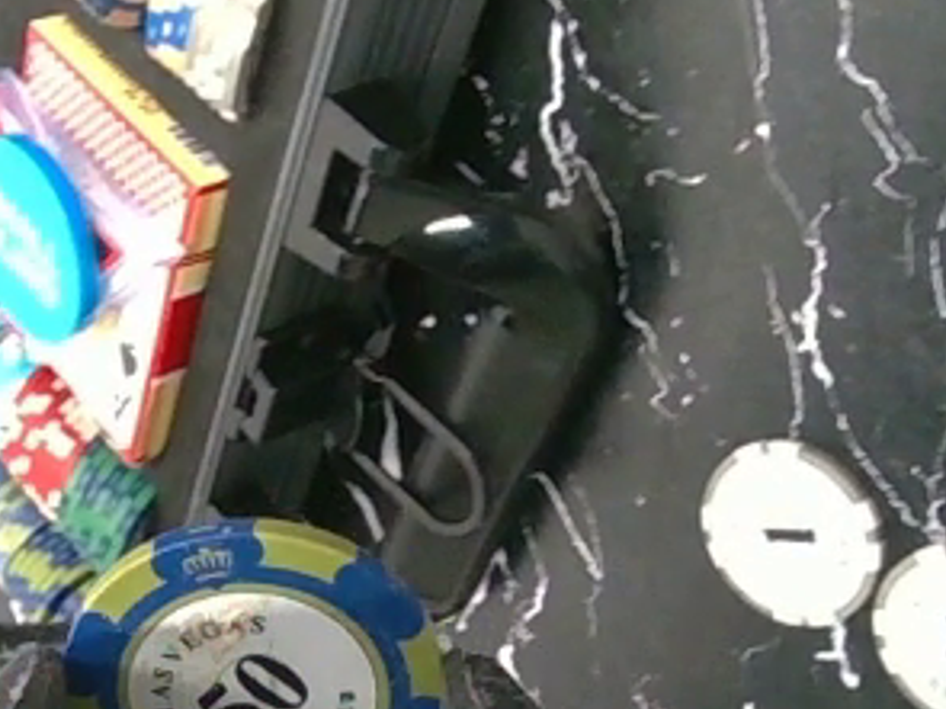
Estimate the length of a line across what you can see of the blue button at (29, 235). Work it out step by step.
Actual size ≈ 4.7 cm
Edge pixels: (0, 137), (60, 337)
Size in the image = √((60 − 0)² + (337 − 137)²) = 209 px
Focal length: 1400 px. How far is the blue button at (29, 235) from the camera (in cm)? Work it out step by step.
Depth = focal length × actual size / size in the image = 1400 × 4.7 / 209 = 31.5 cm
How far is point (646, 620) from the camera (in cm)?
32.6
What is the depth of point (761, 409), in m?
0.280
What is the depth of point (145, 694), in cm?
14.5
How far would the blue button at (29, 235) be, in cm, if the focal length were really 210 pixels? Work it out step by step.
Depth = focal length × actual size / size in the image = 210 × 4.7 / 209 = 4.7 cm
